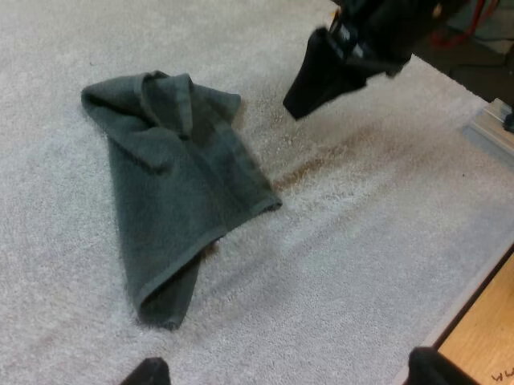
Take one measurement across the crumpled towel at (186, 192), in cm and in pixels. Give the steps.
True size ≈ 14.7 cm
Opposite edges: (116, 210), (263, 174)
Apparent size = √((263 − 116)² + (210 − 174)²) = 151 px
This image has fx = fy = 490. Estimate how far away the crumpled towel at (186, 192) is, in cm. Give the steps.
Distance from the camera = focal length × true size ÷ apparent size = 490 × 14.7 ÷ 151 = 47.7 cm
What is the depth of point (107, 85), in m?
0.501
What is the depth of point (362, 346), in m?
0.408
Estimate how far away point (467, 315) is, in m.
0.446
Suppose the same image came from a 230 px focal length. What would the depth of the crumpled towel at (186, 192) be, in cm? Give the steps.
Distance from the camera = focal length × true size ÷ apparent size = 230 × 14.7 ÷ 151 = 22.4 cm
